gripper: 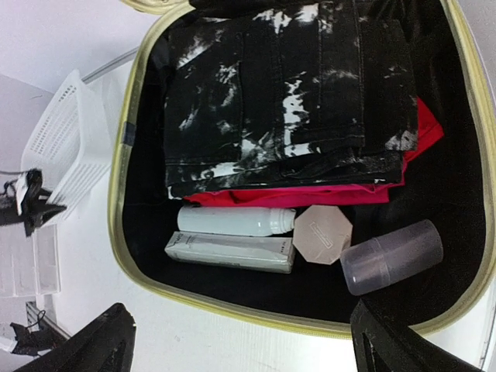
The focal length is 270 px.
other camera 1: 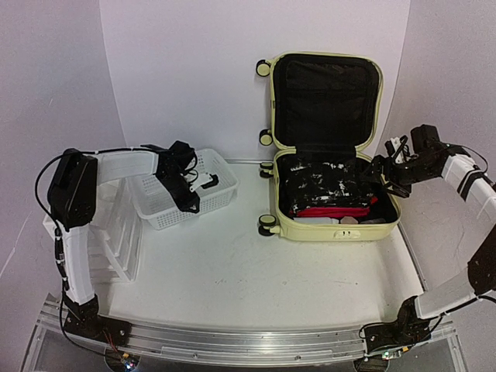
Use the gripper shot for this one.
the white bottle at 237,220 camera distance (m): 0.314
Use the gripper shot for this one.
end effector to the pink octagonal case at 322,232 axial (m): 0.159
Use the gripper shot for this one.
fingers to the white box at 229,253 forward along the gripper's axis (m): 0.174
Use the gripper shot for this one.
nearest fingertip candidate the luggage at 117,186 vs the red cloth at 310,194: red cloth
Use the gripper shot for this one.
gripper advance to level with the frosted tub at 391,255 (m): 0.099
